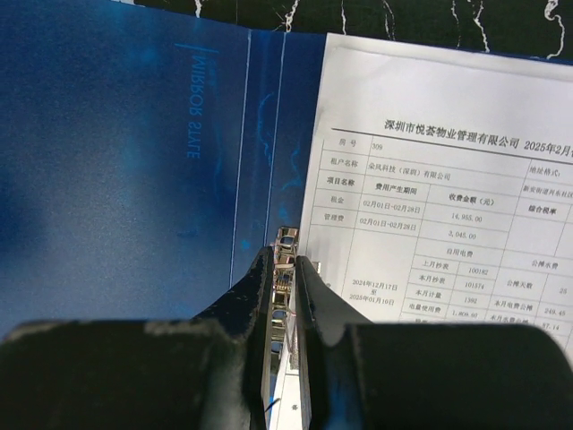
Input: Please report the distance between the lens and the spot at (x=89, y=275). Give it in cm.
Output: approximately 21.9 cm
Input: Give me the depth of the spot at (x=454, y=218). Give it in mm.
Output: approximately 199 mm
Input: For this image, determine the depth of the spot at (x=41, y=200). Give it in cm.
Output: approximately 21.0 cm
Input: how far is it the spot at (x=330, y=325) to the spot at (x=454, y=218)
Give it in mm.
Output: approximately 152 mm
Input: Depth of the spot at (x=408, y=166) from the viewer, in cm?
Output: approximately 19.3 cm
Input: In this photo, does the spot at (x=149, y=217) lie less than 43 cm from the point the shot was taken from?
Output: yes
